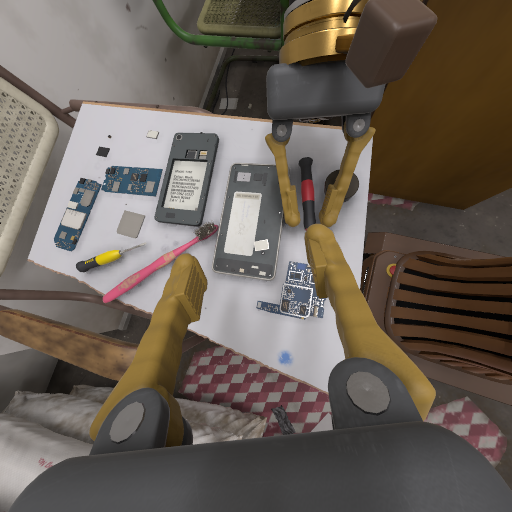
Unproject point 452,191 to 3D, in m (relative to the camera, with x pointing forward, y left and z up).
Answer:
(0.761, -0.745, 0.245)

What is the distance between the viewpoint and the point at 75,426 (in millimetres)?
628

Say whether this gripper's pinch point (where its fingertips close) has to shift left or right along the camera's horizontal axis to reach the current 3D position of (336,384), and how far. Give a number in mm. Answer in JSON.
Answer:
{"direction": "right", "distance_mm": 23}

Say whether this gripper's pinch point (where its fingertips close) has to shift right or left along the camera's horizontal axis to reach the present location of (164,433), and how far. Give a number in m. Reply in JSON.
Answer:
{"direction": "left", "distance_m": 0.023}

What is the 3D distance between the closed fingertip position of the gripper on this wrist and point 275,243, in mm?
107

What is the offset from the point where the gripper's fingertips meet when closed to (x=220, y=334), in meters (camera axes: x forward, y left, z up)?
(0.100, 0.040, -0.090)

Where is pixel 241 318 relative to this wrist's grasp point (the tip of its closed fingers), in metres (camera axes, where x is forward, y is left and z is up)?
(0.100, 0.015, -0.071)

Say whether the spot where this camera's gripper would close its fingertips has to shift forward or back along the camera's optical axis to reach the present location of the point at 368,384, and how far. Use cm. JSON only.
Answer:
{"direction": "back", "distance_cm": 8.7}

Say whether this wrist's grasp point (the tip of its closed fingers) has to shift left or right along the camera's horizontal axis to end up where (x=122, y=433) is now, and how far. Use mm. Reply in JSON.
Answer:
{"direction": "left", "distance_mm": 33}

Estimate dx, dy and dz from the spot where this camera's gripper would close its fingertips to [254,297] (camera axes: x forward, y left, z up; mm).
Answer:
(102, 0, -47)

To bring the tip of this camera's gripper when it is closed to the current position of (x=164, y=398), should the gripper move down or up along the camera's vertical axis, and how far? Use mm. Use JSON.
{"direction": "down", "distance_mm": 43}

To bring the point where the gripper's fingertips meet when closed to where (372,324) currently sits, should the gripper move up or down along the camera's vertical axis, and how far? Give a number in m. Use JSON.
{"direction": "down", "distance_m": 0.020}

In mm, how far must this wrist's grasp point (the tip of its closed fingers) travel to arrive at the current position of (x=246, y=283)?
111

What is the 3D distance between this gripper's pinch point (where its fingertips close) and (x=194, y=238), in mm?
146

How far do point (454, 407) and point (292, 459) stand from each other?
114.2cm

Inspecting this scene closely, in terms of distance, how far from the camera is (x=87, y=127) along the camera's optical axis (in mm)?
326

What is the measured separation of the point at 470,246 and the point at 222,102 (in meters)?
1.39

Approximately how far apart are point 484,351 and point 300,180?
57.4cm

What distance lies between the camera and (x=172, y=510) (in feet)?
0.10

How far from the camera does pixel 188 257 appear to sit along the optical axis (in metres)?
0.13
